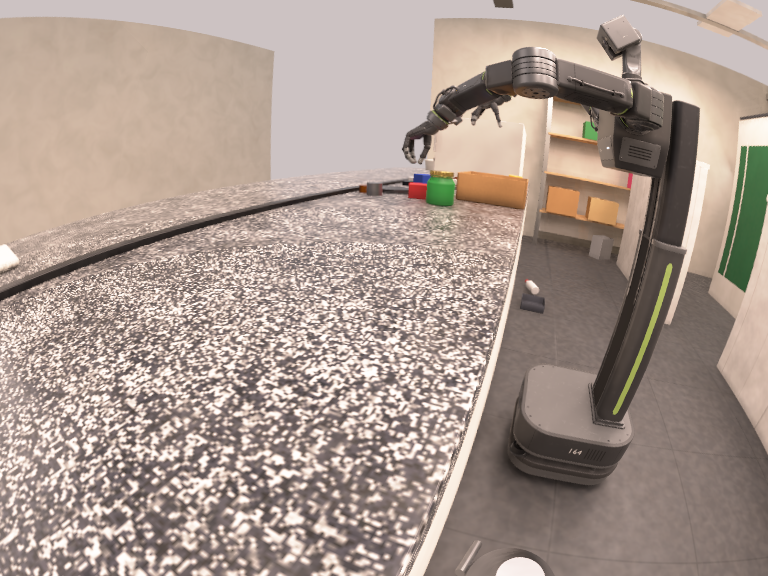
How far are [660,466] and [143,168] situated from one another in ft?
20.45

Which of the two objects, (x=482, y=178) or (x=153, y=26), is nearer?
(x=482, y=178)

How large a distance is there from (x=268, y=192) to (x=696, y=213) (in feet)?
9.46

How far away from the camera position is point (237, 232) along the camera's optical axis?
0.51m

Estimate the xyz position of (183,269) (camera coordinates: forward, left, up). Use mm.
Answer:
(352, 228, 21)

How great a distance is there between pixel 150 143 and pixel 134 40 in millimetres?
1664

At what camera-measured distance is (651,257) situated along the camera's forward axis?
0.79m

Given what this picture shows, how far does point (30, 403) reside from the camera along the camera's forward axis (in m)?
0.13

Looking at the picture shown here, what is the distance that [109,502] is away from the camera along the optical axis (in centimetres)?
9.6

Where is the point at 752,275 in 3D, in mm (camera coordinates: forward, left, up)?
(1340, -2359, 80)

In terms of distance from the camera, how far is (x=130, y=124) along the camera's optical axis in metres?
3.71

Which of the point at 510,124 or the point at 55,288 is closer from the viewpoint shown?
the point at 55,288

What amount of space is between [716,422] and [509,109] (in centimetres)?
444.5

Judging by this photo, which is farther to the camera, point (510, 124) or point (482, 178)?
point (510, 124)

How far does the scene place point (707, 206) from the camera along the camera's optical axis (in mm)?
3386

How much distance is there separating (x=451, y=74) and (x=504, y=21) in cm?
117.5

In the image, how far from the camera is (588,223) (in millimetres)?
4116

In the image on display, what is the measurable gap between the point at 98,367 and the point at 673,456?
5.997ft

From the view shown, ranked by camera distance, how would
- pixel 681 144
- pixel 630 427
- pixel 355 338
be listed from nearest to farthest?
pixel 355 338 < pixel 681 144 < pixel 630 427

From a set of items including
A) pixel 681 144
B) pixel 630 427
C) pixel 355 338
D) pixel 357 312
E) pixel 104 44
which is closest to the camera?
pixel 355 338

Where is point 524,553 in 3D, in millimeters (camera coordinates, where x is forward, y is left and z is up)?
(597, -324, -612)

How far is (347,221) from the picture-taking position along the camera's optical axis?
23.80 inches

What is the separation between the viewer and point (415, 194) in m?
0.92
